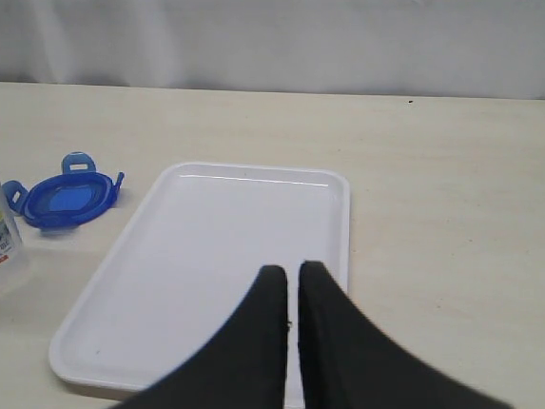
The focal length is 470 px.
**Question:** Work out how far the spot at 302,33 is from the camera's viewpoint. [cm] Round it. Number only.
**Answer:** 66

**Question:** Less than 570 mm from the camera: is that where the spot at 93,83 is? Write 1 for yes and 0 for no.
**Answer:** 0

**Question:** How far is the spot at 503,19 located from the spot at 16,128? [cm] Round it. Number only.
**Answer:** 66

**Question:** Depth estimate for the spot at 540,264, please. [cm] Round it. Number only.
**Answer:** 40

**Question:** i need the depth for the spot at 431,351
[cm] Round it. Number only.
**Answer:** 34

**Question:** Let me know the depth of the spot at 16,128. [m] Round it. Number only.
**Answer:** 0.63

